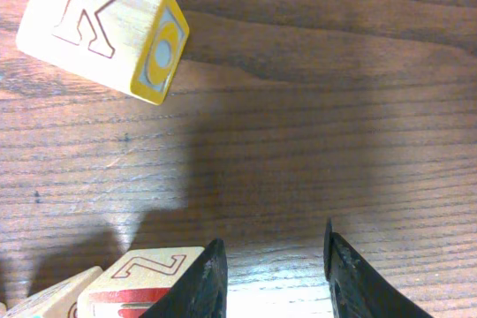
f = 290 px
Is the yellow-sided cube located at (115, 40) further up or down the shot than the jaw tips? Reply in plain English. The yellow-sided cube located at (115, 40) is further up in the shot.
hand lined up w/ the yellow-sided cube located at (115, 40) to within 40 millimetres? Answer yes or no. No.
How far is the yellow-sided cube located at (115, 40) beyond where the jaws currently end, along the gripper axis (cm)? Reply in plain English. The remaining forward travel before the fingers are even with the yellow-sided cube located at (115, 40) is 0.7 centimetres.
